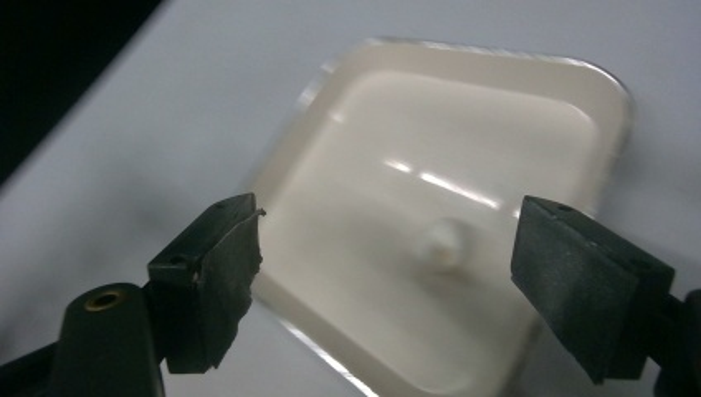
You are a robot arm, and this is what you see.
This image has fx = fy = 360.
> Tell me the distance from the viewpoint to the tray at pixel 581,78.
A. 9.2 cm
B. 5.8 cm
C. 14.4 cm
C
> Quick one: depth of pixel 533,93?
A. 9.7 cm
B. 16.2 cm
B
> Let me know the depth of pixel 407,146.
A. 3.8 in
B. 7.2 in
B
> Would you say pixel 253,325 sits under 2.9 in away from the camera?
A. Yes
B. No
B
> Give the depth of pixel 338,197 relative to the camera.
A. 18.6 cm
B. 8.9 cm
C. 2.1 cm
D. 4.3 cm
A
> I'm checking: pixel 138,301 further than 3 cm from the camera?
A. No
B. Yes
B
